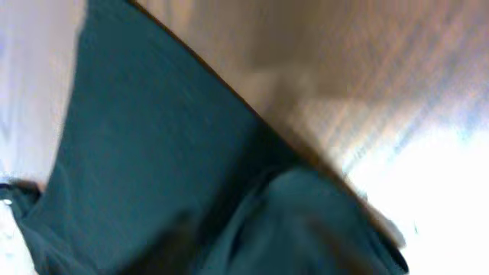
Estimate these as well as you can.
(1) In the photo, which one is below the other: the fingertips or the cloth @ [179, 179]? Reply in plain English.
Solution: The fingertips appear below the cloth @ [179, 179] in the photo.
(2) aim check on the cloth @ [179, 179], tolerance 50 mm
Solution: No.
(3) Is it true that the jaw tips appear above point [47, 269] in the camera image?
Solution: Yes.
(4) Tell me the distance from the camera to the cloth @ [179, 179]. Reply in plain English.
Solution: The cloth @ [179, 179] appears at a camera distance of 211 mm.
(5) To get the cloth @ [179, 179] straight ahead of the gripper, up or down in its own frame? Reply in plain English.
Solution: In the tool frame, the vertical direction toward the cloth @ [179, 179] is down.
